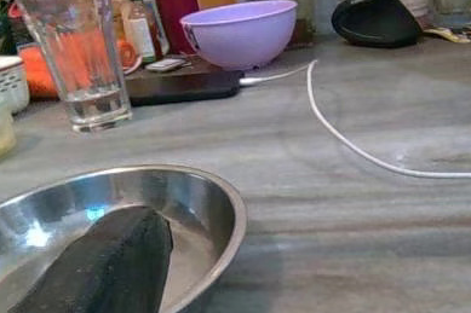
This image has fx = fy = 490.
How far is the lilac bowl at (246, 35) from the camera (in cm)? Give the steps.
Real size ≈ 12.1 cm
Edge pixels: (190, 42), (292, 30)
Size in the image = √((292 - 190)² + (42 - 30)²) = 103 px
Depth = focal length · real size / size in the image = 490 · 12.1 / 103 = 57.6 cm
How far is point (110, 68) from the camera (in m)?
0.457
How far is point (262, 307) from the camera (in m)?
0.216
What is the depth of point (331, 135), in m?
0.378
